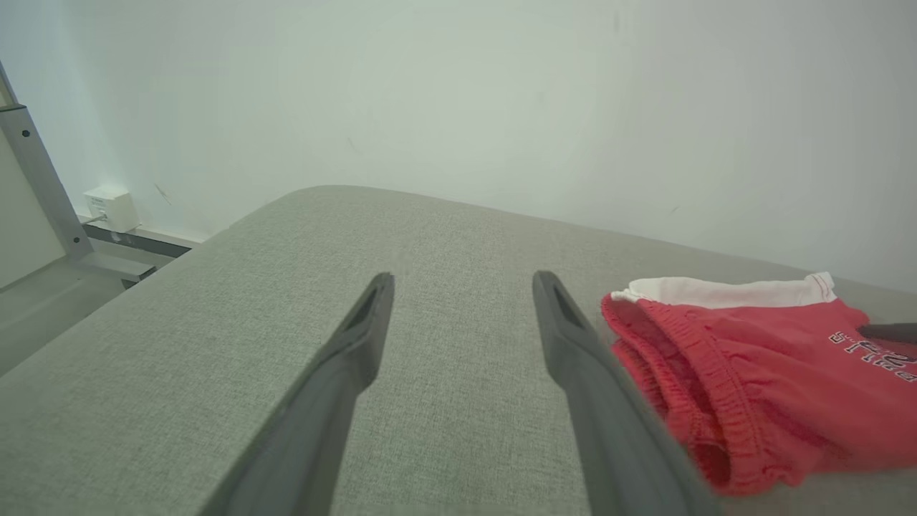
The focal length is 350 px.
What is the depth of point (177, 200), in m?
0.769
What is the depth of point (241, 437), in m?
0.189
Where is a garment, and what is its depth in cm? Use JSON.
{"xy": [759, 358], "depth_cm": 18.8}
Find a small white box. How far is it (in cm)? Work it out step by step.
Location: (111, 208)
Endpoints: (103, 186), (121, 232)
Span in pixels = sqrt((121 - 103)^2 + (232 - 186)^2) = 49 px
True span ≈ 11.3 cm
Distance = focal length * true span / span in pixels = 350 * 11.3 / 49 = 80.7 cm
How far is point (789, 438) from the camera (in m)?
0.171
